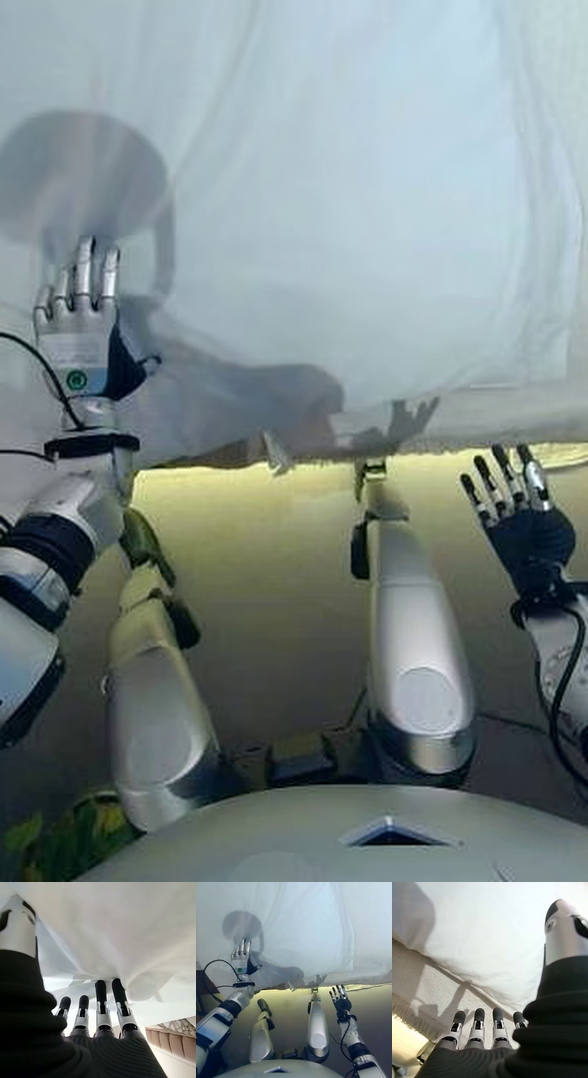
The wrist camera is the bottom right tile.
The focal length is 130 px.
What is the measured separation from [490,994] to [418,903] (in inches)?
8.83

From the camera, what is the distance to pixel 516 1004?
0.902 feet

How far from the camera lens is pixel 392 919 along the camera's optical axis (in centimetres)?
23.6

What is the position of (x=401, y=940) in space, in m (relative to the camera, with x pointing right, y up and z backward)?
(-0.169, 0.075, -0.245)

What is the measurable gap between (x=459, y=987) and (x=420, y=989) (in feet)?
0.277

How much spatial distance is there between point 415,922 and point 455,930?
76 millimetres

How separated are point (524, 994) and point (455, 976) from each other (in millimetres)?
153

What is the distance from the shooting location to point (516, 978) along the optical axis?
273 mm

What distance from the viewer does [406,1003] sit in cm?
27.8

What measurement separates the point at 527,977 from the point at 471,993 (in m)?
0.128

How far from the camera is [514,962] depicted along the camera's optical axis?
0.900 feet

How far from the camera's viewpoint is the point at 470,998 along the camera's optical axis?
28.3 centimetres

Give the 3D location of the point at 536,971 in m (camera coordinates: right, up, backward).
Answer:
(0.103, 0.018, -0.279)

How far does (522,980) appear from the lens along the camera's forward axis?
0.274 m

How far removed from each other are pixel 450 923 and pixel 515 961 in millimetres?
152

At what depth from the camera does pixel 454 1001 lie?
28.2 cm

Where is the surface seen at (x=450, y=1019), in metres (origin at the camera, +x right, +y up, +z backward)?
(-0.087, -0.087, -0.280)

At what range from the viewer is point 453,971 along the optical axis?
26.9 cm
